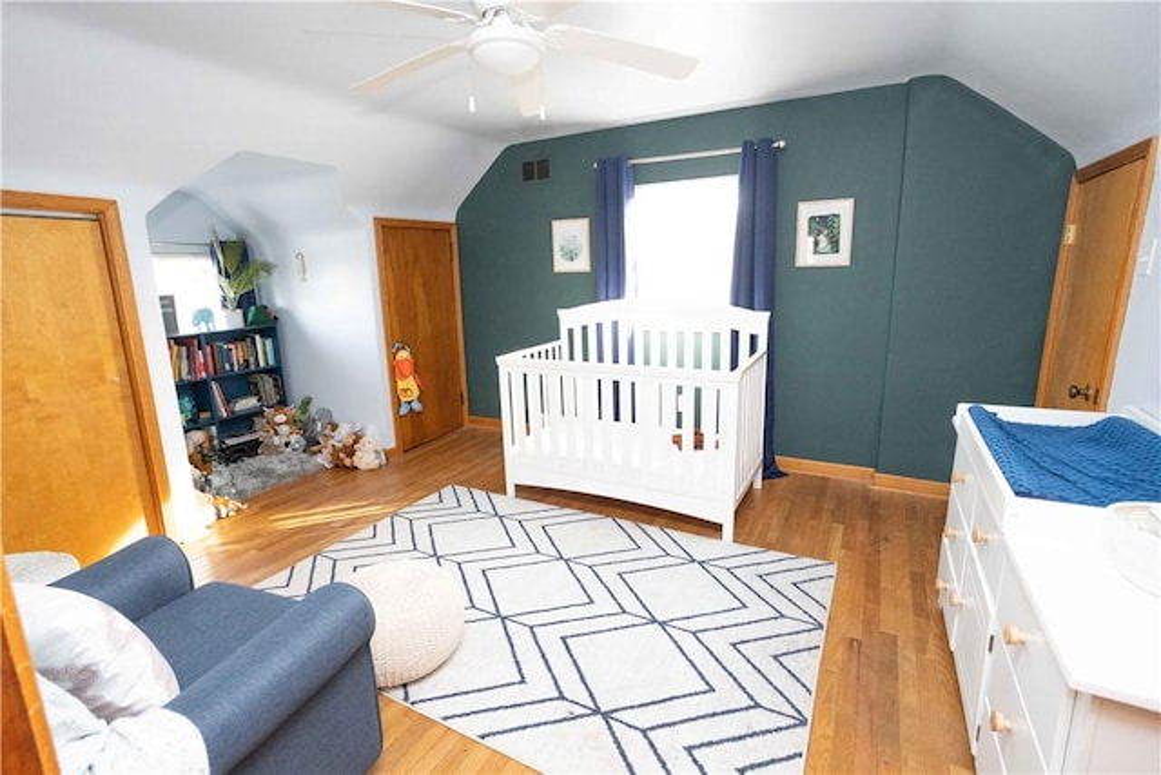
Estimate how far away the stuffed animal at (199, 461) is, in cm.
391.0
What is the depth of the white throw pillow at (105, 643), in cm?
105.8
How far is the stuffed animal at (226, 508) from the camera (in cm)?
321.4
